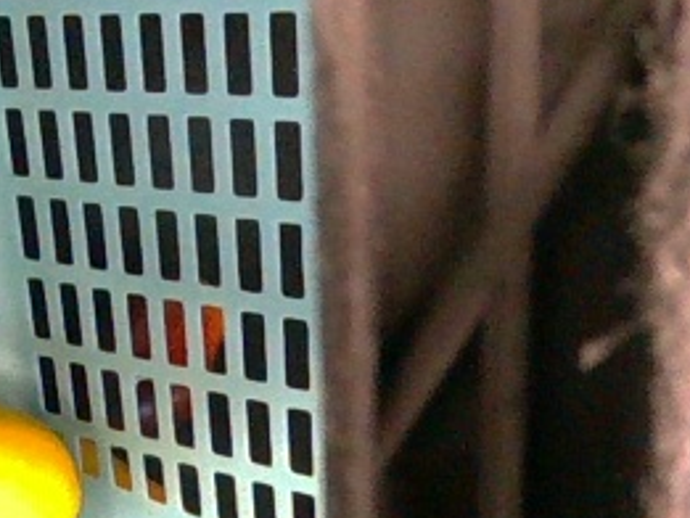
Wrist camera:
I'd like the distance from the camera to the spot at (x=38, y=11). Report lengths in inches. Roughly 12.0 inches.
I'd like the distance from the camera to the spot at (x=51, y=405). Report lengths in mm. The depth is 343 millimetres.
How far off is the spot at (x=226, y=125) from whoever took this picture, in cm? Approximately 27.4 centimetres.
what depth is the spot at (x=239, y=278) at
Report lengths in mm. Looks like 283 millimetres.
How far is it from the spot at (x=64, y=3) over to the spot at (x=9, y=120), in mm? I get 52 millimetres.
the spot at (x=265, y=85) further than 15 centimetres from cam Yes.
